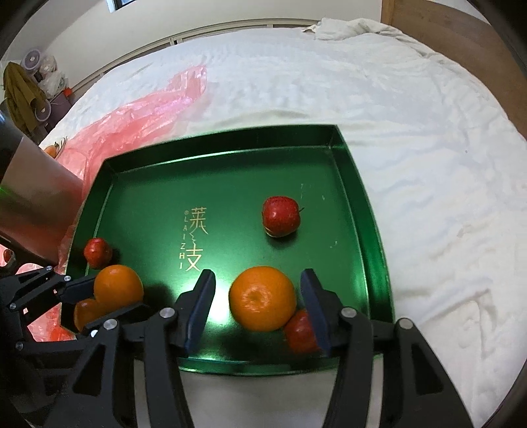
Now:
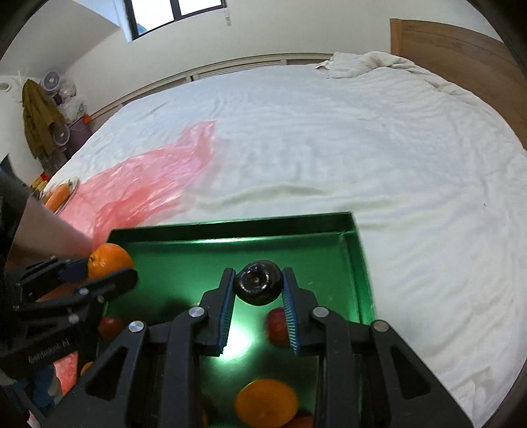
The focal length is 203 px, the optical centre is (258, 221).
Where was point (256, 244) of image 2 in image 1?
[246, 156]
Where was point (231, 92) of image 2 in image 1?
[218, 49]
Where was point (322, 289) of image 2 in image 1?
[314, 190]
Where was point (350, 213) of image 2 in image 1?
[335, 126]
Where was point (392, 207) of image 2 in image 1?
[375, 131]
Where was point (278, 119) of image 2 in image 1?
[265, 66]
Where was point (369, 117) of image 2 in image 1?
[353, 69]
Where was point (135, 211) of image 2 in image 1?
[127, 140]
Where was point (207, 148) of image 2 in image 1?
[198, 87]
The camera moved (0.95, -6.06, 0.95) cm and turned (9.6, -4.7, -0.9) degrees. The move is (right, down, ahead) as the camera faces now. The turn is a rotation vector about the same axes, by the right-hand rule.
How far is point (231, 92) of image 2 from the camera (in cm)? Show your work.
Match in image 1: (218, 49)
Lens distortion: too large to triangulate
Depth by eye: about 61.4 cm
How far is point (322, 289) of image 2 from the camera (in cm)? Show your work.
Match in image 1: (314, 190)
Lens distortion: too large to triangulate
Depth by eye: about 17.6 cm
